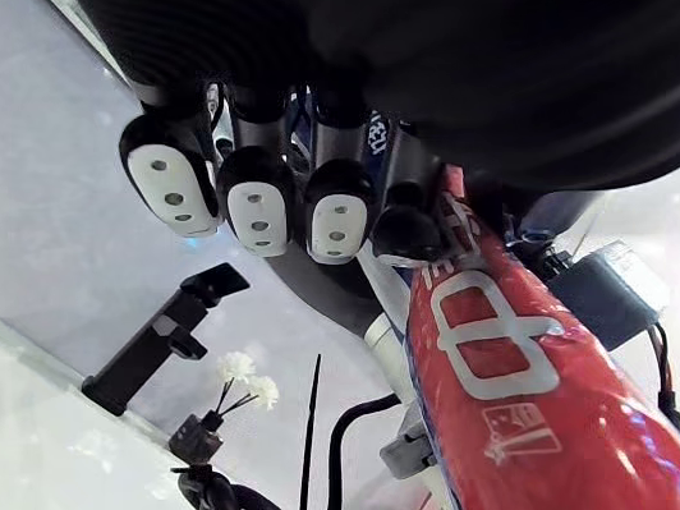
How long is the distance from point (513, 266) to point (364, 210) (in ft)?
0.135

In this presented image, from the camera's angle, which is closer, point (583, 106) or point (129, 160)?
point (583, 106)

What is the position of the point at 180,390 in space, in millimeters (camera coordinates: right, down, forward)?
(-205, 176, 497)

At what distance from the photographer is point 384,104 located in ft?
0.210

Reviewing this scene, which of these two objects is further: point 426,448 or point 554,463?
point 426,448

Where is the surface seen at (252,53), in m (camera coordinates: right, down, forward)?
(-0.016, -0.036, 0.071)

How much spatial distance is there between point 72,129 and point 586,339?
1.791 ft

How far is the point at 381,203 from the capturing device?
0.114m

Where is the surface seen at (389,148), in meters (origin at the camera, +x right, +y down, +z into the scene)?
(0.013, -0.029, 0.106)

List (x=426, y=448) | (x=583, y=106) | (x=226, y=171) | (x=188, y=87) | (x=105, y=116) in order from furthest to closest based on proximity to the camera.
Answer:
1. (x=105, y=116)
2. (x=426, y=448)
3. (x=226, y=171)
4. (x=188, y=87)
5. (x=583, y=106)

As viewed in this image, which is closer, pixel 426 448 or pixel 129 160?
pixel 129 160

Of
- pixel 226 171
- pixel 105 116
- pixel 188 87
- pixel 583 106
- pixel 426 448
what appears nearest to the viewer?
pixel 583 106

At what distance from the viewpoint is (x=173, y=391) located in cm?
49.2

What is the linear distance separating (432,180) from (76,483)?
40.5 centimetres

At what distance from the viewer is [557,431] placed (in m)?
0.062

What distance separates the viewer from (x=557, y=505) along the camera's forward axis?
54 millimetres

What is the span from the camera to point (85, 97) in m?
0.464

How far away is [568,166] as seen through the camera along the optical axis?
61 millimetres

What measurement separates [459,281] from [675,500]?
5.7 centimetres

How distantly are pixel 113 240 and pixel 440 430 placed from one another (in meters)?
0.495

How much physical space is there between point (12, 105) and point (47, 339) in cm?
25.8

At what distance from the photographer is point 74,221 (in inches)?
17.86

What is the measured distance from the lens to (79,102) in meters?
0.461
